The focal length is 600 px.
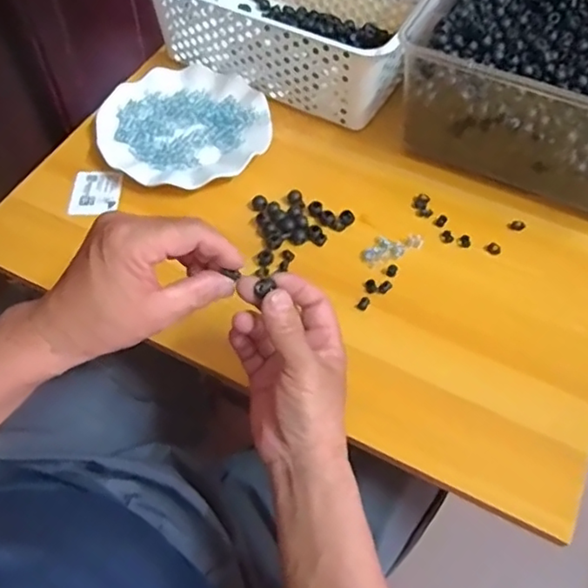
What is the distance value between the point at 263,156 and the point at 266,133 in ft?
0.080

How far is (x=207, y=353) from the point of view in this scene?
1.684ft

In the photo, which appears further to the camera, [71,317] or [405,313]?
[405,313]

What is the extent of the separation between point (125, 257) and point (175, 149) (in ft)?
1.078

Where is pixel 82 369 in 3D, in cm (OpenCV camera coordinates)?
(-22.0, 7.8, 62.0)

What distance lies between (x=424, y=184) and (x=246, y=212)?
0.189 meters

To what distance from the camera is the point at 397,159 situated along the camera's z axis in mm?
649

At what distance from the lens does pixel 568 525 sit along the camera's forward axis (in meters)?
0.442

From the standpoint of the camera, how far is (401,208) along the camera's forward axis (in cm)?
61.3

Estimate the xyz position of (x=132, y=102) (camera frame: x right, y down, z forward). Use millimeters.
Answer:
(-182, -217, 671)

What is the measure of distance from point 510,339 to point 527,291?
0.060m

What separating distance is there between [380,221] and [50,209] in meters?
0.344

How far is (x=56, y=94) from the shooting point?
1.065m

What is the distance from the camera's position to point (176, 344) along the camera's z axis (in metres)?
0.510

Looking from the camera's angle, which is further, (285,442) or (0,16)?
(0,16)

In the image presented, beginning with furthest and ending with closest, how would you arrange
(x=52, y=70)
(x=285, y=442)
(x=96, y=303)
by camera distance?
(x=52, y=70) > (x=285, y=442) > (x=96, y=303)

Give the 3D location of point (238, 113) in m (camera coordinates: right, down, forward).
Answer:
(-0.062, -0.202, 0.667)

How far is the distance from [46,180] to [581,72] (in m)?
0.572

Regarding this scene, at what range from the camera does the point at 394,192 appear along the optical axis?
62.4cm

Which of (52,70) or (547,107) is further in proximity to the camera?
(52,70)

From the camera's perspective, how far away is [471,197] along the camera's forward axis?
619 mm

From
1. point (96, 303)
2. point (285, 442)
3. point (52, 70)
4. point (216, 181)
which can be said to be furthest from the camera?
point (52, 70)

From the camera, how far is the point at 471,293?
55.7 centimetres
